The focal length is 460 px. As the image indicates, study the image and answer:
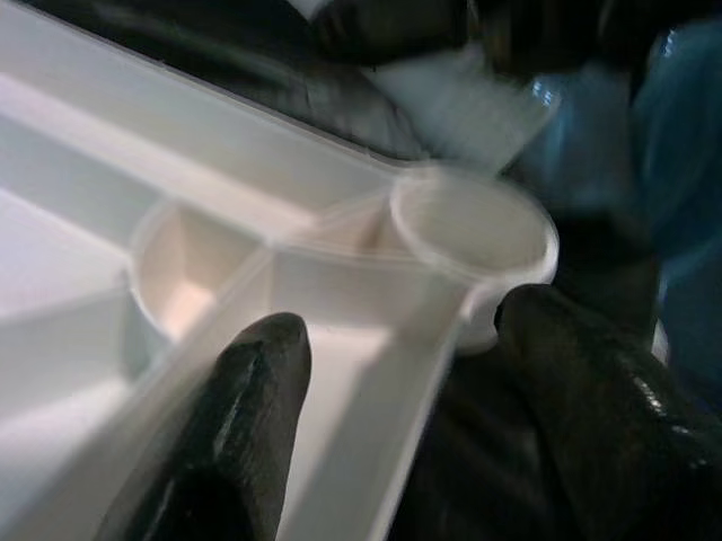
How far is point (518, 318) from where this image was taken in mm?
99

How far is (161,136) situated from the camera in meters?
0.172

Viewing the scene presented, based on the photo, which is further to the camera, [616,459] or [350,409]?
[350,409]

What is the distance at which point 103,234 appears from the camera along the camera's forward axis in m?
0.153

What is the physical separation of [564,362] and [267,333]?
0.173ft

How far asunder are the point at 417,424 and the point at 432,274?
0.141 ft

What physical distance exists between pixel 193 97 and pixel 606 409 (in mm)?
164

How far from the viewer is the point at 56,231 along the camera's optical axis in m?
0.147

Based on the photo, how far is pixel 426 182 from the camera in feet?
0.529

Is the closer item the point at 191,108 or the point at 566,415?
the point at 566,415

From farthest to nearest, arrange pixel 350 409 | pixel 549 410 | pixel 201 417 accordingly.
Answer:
pixel 350 409 → pixel 549 410 → pixel 201 417

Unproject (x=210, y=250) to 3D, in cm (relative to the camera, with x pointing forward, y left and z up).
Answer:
(14.4, 4.9, 0.6)

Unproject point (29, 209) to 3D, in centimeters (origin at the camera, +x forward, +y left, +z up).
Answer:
(15.2, 11.3, 2.0)

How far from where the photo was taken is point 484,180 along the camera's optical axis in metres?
0.167

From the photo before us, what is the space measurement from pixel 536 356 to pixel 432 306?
50 mm

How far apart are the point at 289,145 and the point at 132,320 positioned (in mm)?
79

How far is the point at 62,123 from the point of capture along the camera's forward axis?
0.543 ft

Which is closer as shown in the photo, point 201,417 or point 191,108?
point 201,417

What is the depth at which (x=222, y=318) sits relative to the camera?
0.115 metres

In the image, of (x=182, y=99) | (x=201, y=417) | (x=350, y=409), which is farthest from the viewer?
(x=182, y=99)

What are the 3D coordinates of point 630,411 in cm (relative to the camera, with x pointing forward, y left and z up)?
(6.3, -3.6, -2.0)

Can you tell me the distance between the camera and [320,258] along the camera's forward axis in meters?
0.136

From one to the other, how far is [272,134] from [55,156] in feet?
0.239
